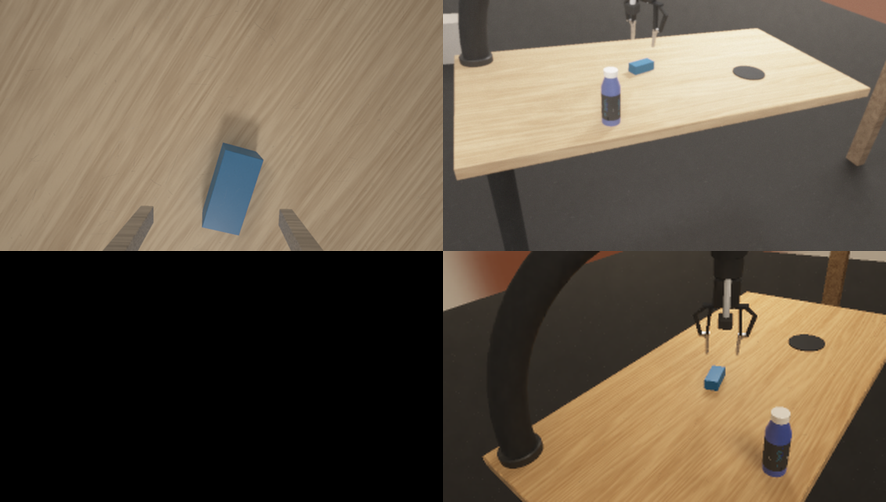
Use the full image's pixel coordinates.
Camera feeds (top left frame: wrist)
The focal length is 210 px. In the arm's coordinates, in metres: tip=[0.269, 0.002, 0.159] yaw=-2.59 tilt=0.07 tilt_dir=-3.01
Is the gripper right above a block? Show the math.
Block: pixel (231, 188)
Where the gripper would land: (211, 157)
Gap right in the image ≈ 0.016 m
Gap up in the image ≈ -0.018 m
Image right, in the arm's axes = (cos(yaw), sin(yaw)) = (cos(-2.59), sin(-2.59)) = (-0.852, -0.524)
Image up, in the arm's axes = (-sin(yaw), cos(yaw)) = (0.524, -0.852)
Move = gap right * image right + gap up * image up = 0.016 * (-0.852, -0.524) + (-0.018) * (0.524, -0.852) = (-0.023, 0.007) m
New position = tip + move = (0.269, 0.002) + (-0.023, 0.007) = (0.246, 0.009) m
Distance to move = sqrt((-0.023)^2 + 0.007^2) = 0.024 m
Lined up (within 0.02 m)? 0.024 >= 0.02, so no
